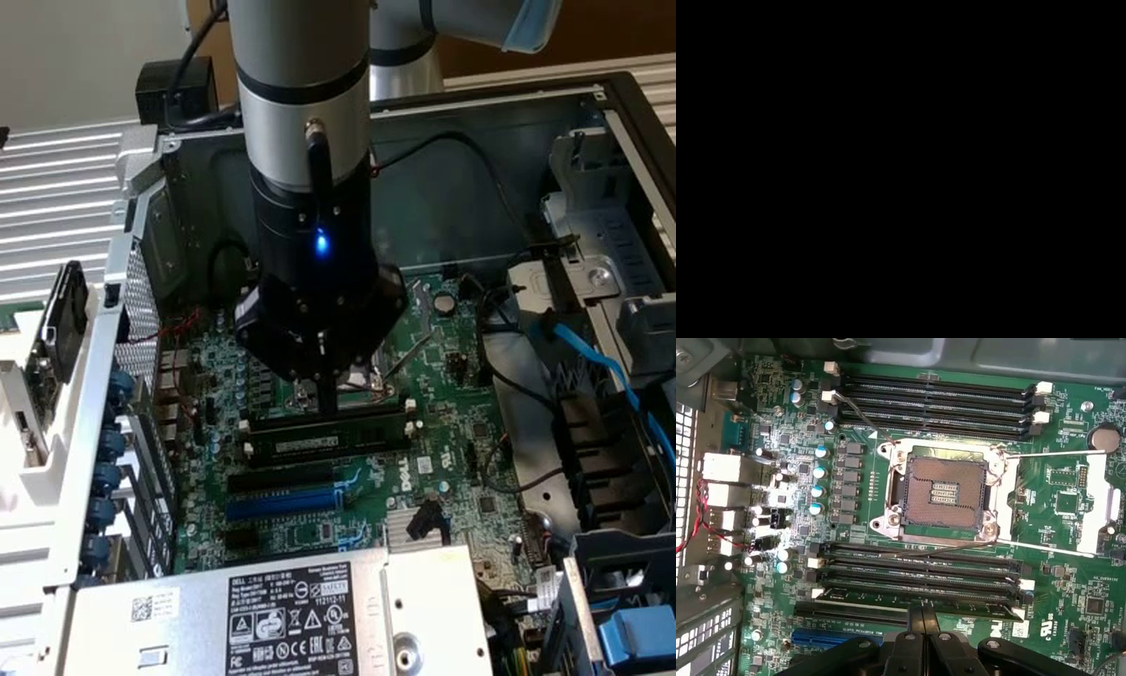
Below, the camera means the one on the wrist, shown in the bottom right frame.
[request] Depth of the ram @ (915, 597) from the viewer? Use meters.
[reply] 0.203 m
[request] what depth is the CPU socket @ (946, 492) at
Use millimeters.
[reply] 205 mm
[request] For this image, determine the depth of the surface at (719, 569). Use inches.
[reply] 8.0 in
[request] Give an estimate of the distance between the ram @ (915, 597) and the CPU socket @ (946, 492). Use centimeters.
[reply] 8.1 cm
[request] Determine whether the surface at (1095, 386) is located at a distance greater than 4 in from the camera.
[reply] yes
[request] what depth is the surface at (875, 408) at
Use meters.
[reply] 0.203 m
